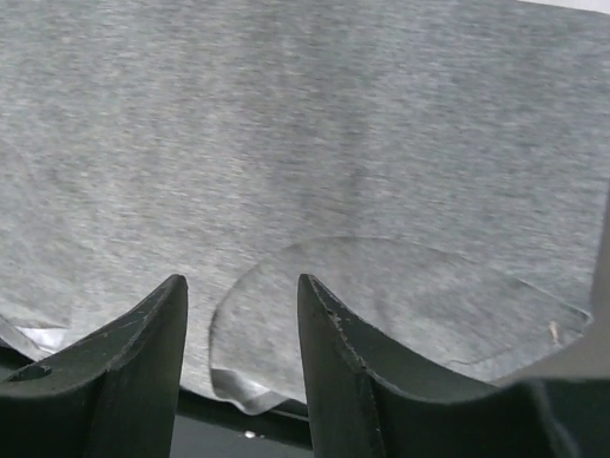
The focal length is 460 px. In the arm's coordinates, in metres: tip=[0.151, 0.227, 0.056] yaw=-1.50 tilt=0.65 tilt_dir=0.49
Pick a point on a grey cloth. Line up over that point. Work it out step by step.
Grey cloth: pixel (116, 113)
Where the gripper would land: (276, 239)
Error right in the image ≈ -0.070 m
Error up in the image ≈ 0.049 m
Image right, in the arm's axes = (cos(yaw), sin(yaw)) = (cos(-1.50), sin(-1.50)) = (0.071, -0.997)
Image up, in the arm's axes = (-sin(yaw), cos(yaw)) = (0.997, 0.071)
Move = error right × image right + error up × image up = -0.070 × (0.071, -0.997) + 0.049 × (0.997, 0.071) = (0.044, 0.073) m
Goal = tip + move = (0.151, 0.227) + (0.044, 0.073) = (0.195, 0.300) m
Distance to move = √(0.044² + 0.073²) = 0.085 m
Already lined up (within 0.02 m)? 0.085 ≥ 0.02, so no
